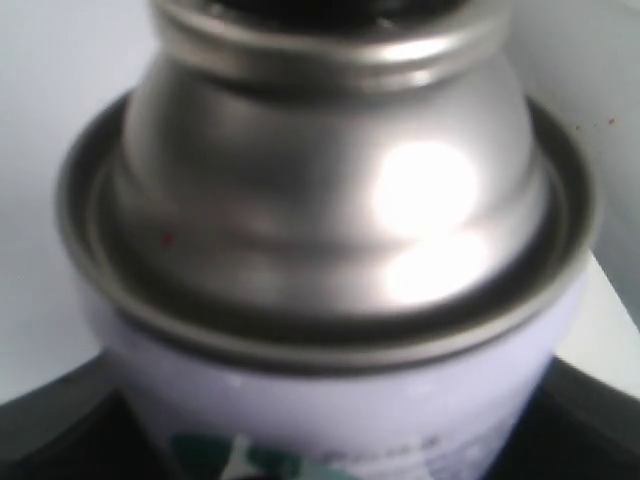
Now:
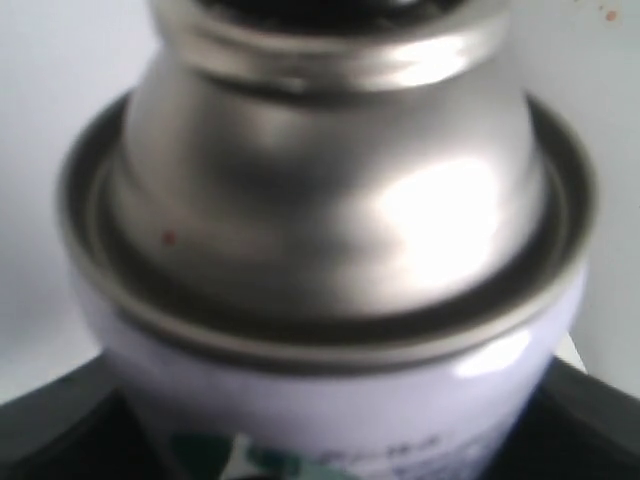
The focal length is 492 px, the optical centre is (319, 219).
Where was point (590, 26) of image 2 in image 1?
out of view
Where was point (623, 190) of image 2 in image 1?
out of view
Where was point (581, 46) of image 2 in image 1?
out of view
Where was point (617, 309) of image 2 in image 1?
out of view
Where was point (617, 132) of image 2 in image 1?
out of view
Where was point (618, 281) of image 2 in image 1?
out of view
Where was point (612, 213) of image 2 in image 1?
out of view
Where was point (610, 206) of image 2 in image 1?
out of view
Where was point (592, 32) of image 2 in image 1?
out of view
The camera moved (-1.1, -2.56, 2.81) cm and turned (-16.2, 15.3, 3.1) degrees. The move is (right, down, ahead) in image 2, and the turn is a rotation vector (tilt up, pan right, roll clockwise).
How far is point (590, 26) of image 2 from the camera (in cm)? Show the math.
In image 1: out of view, so can't triangulate
Depth by eye ~ 37.2 cm
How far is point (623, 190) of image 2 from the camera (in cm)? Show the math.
In image 1: out of view, so can't triangulate
Depth by eye ~ 40.9 cm
